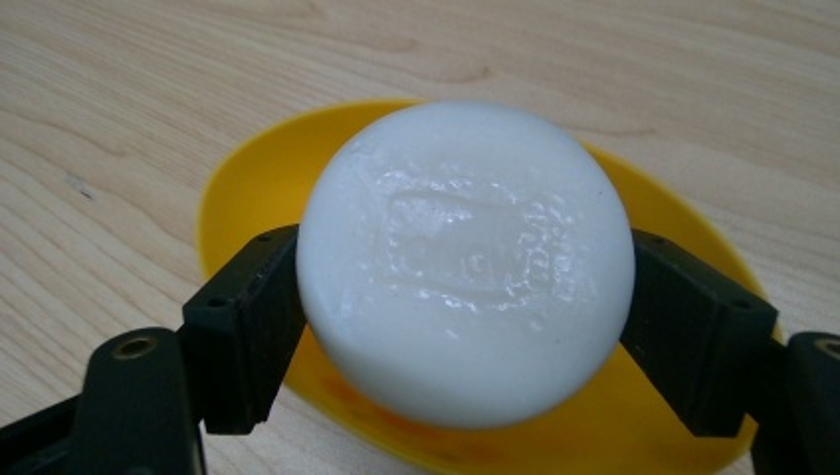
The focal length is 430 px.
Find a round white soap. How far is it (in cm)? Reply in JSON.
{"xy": [464, 242], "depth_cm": 7.3}
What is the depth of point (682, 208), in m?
0.083
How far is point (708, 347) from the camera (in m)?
0.068
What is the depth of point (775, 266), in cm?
14.0
